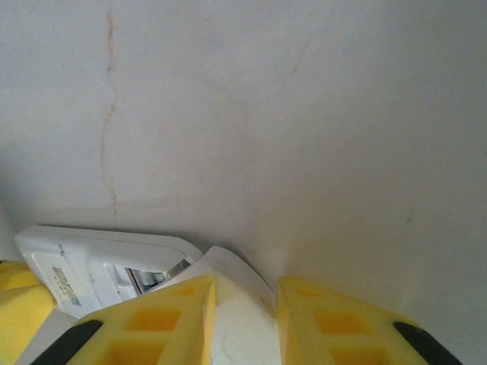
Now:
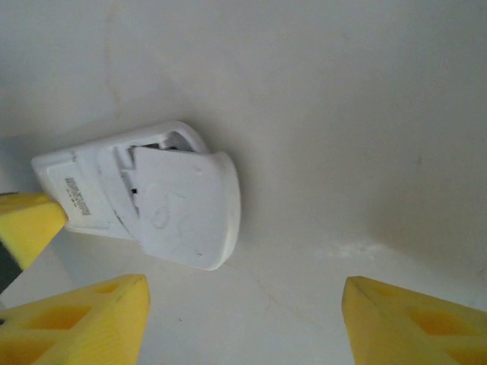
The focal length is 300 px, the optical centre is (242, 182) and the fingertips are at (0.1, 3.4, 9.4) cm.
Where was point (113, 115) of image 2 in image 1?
[109, 209]
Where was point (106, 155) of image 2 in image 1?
[99, 270]
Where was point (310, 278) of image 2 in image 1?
out of view
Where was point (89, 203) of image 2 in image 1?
[79, 296]
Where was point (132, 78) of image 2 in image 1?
[131, 182]
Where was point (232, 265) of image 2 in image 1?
out of view
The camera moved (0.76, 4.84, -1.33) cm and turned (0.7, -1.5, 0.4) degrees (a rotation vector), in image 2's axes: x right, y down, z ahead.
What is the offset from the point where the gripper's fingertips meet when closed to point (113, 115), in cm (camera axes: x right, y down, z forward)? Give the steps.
Same point in image 1: (109, 209)
Lens distortion: small
With the camera's turn undone = (109, 209) rotated by (-0.7, 1.5, -0.4) degrees = (118, 213)
Parallax in y = 213 - 115 = 98 px
Pixels from centre = 213 - 182 = 31 px
Depth = (focal length · move down - pixels from centre · move ahead) / parallax = (300 · 4.84 - 31 · (-1.33)) / 98 = (1452 - (-41.23)) / 98 = 1493.23 / 98 = 15.2 cm
Right of the camera = (x - centre x) · depth / focal length = (113 - 242) · 15.2 / 300 = -6.5 cm
Down from the camera = (y - centre y) · depth / focal length = (115 - 182) · 15.2 / 300 = -3.4 cm
Offset = (right, down, depth) - fingertips = (-6.5, -3.4, 15.2) - (0.1, 3.4, 9.4) = (-6.6, -6.8, 5.8) cm
Between the fingers? no
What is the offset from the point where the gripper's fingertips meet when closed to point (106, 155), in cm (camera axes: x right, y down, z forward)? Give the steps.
Same point in image 1: (99, 270)
Lens distortion: small
With the camera's turn undone = (99, 270) rotated by (-0.7, 1.5, -0.4) degrees = (109, 274)
Parallax in y = 274 - 155 = 119 px
Pixels from centre = 274 - 182 = 92 px
Depth = (focal length · move down - pixels from centre · move ahead) / parallax = (300 · 4.84 - 92 · (-1.33)) / 119 = (1452 - (-122.36)) / 119 = 1574.36 / 119 = 13.2 cm
Right of the camera = (x - centre x) · depth / focal length = (106 - 242) · 13.2 / 300 = -6.0 cm
Down from the camera = (y - centre y) · depth / focal length = (155 - 182) · 13.2 / 300 = -1.2 cm
Offset = (right, down, depth) - fingertips = (-6.0, -1.2, 13.2) - (0.1, 3.4, 9.4) = (-6.1, -4.6, 3.8) cm
Between the fingers? no
